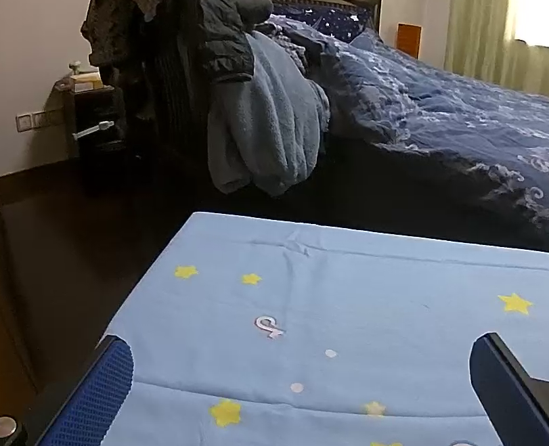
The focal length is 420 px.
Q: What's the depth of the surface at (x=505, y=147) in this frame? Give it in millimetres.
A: The camera is 848 millimetres from the surface at (x=505, y=147).
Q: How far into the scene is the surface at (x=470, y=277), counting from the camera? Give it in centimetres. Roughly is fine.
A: The camera is 50 centimetres from the surface at (x=470, y=277).
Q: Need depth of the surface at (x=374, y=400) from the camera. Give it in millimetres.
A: Estimated at 321 millimetres.
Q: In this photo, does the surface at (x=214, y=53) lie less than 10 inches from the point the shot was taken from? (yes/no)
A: no
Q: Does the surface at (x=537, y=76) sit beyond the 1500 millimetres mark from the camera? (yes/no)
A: yes
